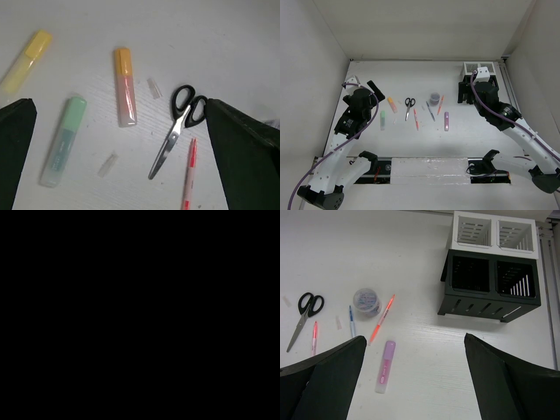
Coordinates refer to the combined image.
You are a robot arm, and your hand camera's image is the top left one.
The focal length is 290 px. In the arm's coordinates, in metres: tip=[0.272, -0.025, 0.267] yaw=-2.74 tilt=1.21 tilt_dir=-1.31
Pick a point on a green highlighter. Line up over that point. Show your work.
Green highlighter: pixel (64, 141)
Going straight down, the gripper lands at: (63, 138)
Error right in the image ≈ 0.002 m
Error up in the image ≈ -0.004 m
Image right, in the arm's axes = (cos(yaw), sin(yaw)) = (cos(-2.74), sin(-2.74)) = (-0.920, -0.391)
Image up, in the arm's axes = (-sin(yaw), cos(yaw)) = (0.391, -0.920)
Move = error right · image right + error up · image up = 0.002 · (-0.920, -0.391) + (-0.004) · (0.391, -0.920) = (-0.003, 0.003) m
New position = tip + move = (0.272, -0.025) + (-0.003, 0.003) = (0.269, -0.022) m
Distance to move = √((-0.003)² + 0.003²) = 0.004 m
Lined up before the move (within 0.02 m)? 0.004 < 0.02, so yes
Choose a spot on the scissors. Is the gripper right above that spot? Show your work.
Scissors: pixel (179, 128)
Going straight down, the gripper lands at: (63, 138)
Error right in the image ≈ 0.177 m
Error up in the image ≈ 0.019 m
Image right, in the arm's axes = (cos(yaw), sin(yaw)) = (cos(-2.74), sin(-2.74)) = (-0.920, -0.391)
Image up, in the arm's axes = (-sin(yaw), cos(yaw)) = (0.391, -0.920)
Move = error right · image right + error up · image up = 0.177 · (-0.920, -0.391) + 0.019 · (0.391, -0.920) = (-0.155, -0.087) m
New position = tip + move = (0.272, -0.025) + (-0.155, -0.087) = (0.117, -0.112) m
Distance to move = √((-0.155)² + (-0.087)²) = 0.178 m
Lined up (within 0.02 m)? 0.178 ≥ 0.02, so no
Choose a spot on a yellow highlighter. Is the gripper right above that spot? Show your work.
Yellow highlighter: pixel (21, 68)
Going straight down, the gripper lands at: (63, 138)
Error right in the image ≈ -0.060 m
Error up in the image ≈ 0.089 m
Image right, in the arm's axes = (cos(yaw), sin(yaw)) = (cos(-2.74), sin(-2.74)) = (-0.920, -0.391)
Image up, in the arm's axes = (-sin(yaw), cos(yaw)) = (0.391, -0.920)
Move = error right · image right + error up · image up = -0.060 · (-0.920, -0.391) + 0.089 · (0.391, -0.920) = (0.090, -0.058) m
New position = tip + move = (0.272, -0.025) + (0.090, -0.058) = (0.362, -0.083) m
Distance to move = √(0.090² + (-0.058)²) = 0.107 m
Lined up (within 0.02 m)? 0.107 ≥ 0.02, so no
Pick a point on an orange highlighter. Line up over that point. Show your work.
Orange highlighter: pixel (125, 85)
Going straight down, the gripper lands at: (63, 138)
Error right in the image ≈ 0.086 m
Error up in the image ≈ 0.077 m
Image right, in the arm's axes = (cos(yaw), sin(yaw)) = (cos(-2.74), sin(-2.74)) = (-0.920, -0.391)
Image up, in the arm's axes = (-sin(yaw), cos(yaw)) = (0.391, -0.920)
Move = error right · image right + error up · image up = 0.086 · (-0.920, -0.391) + 0.077 · (0.391, -0.920) = (-0.049, -0.104) m
New position = tip + move = (0.272, -0.025) + (-0.049, -0.104) = (0.223, -0.129) m
Distance to move = √((-0.049)² + (-0.104)²) = 0.115 m
Lined up before the move (within 0.02 m)? 0.115 ≥ 0.02, so no
